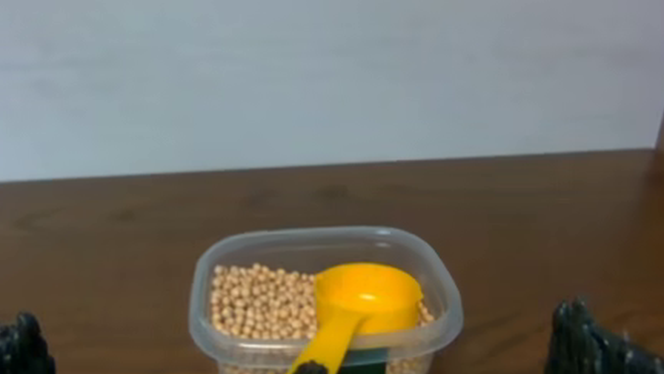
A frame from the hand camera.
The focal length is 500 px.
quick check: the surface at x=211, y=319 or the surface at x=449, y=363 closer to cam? Going with the surface at x=211, y=319.
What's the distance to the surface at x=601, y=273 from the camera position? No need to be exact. I'd estimate 449 mm.
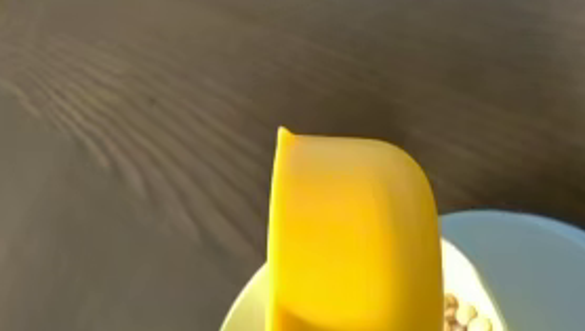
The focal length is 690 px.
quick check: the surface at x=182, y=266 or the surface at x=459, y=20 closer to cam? Going with the surface at x=459, y=20.
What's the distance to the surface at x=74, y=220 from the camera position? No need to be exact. I'd estimate 516 mm.
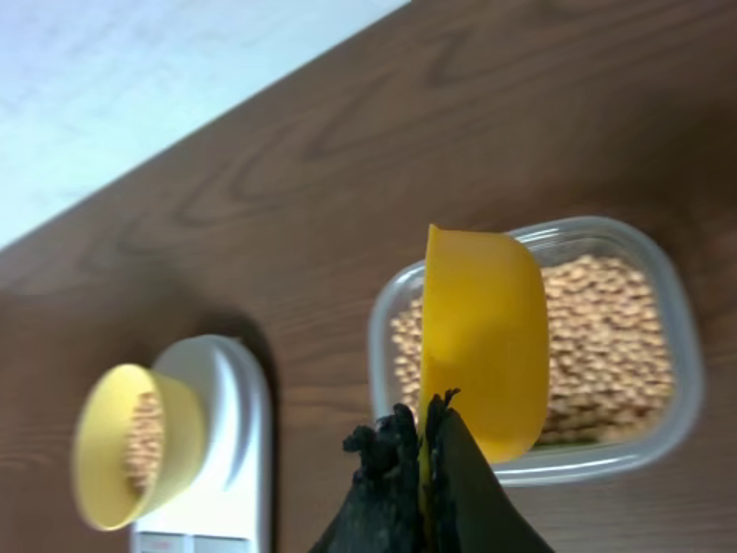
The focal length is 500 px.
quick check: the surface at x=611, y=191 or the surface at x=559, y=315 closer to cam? Going with the surface at x=559, y=315.
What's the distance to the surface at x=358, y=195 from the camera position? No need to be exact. I'd estimate 422 mm.
